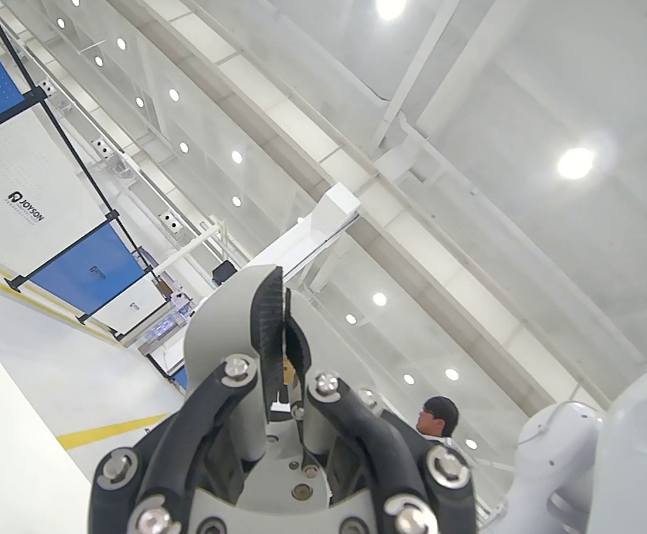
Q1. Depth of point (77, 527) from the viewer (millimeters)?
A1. The camera is 365 millimeters from point (77, 527).

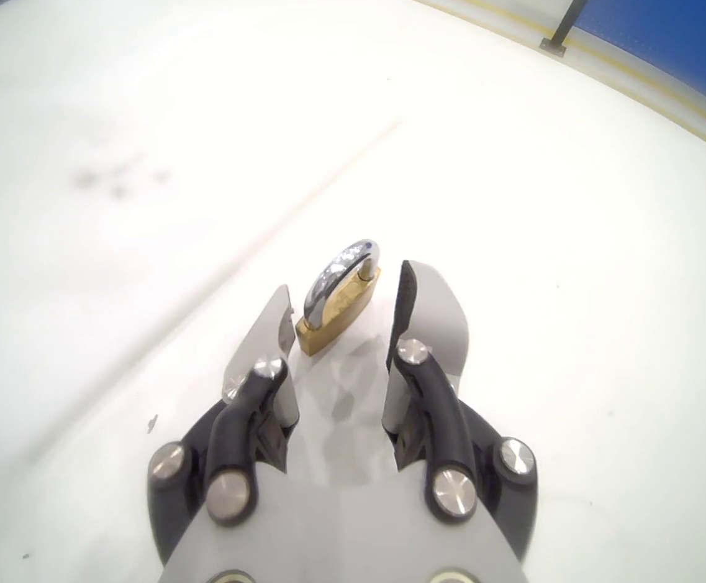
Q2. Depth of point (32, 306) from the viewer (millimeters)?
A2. The camera is 144 millimeters from point (32, 306).

